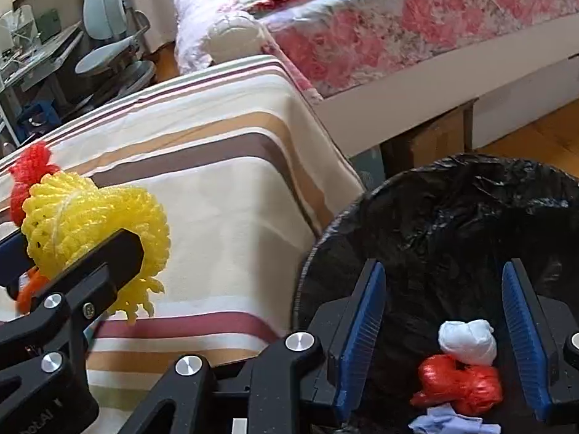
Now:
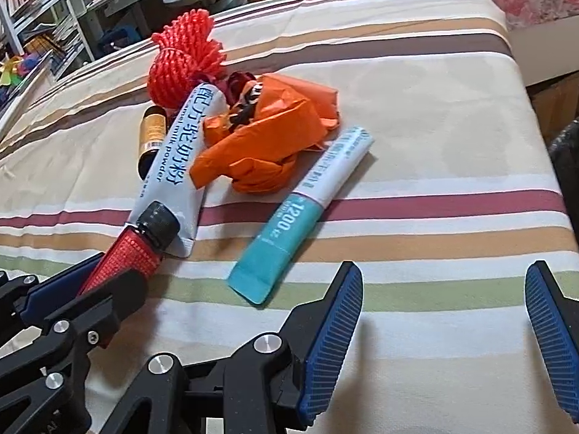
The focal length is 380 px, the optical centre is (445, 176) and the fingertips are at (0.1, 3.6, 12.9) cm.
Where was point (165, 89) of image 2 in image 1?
[19, 219]
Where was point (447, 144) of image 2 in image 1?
[175, 268]
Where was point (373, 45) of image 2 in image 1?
[158, 161]
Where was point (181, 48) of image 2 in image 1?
[25, 182]
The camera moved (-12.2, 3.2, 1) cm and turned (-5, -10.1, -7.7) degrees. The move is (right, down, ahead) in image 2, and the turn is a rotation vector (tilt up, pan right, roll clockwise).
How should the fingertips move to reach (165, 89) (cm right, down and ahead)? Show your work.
Same point in image 1: (19, 219)
Lens distortion: too large to triangulate
Estimated depth ≈ 20.1 cm
Right of the camera ≈ -18.9 cm
Down from the camera ≈ -5.9 cm
Offset = (right, down, depth) - fingertips = (-18.9, -5.9, 20.1) - (0.1, 3.6, 12.9) = (-19.0, -9.5, 7.2) cm
Would the fingertips close on that exact spot? no
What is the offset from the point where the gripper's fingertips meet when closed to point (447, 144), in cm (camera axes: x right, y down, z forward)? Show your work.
Same point in image 1: (175, 268)
Lens distortion: too large to triangulate
Estimated depth ≈ 18.3 cm
Right of the camera = (x - centre x) × depth / focal length = (447 - 445) × 18.3 / 380 = 0.1 cm
Down from the camera = (y - centre y) × depth / focal length = (144 - 176) × 18.3 / 380 = -1.5 cm
Offset = (right, down, depth) - fingertips = (0.1, -1.5, 18.3) - (0.1, 3.6, 12.9) = (0.0, -5.1, 5.4) cm
Would the fingertips close on that exact spot? no
